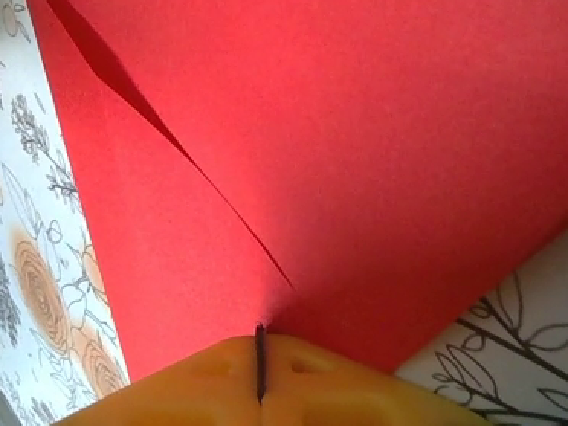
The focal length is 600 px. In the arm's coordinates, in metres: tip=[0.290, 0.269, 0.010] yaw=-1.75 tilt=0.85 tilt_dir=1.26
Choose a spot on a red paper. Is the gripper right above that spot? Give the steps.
Red paper: at (397, 9)
Going straight down, the gripper lands at: (267, 362)
Gap right in the image ≈ 0.022 m
Gap up in the image ≈ 0.057 m
Image right, in the arm's axes = (cos(yaw), sin(yaw)) = (cos(-1.75), sin(-1.75)) = (-0.178, -0.984)
Image up, in the arm's axes = (-sin(yaw), cos(yaw)) = (0.984, -0.178)
Move = gap right × image right + gap up × image up = 0.022 × (-0.178, -0.984) + 0.057 × (0.984, -0.178) = (0.052, -0.032) m
Goal = tip + move = (0.290, 0.269) + (0.052, -0.032) = (0.342, 0.237) m
Length of the move = √(0.052² + (-0.032)²) = 0.061 m
Lined up (within 0.02 m)? 0.061 ≥ 0.02, so no
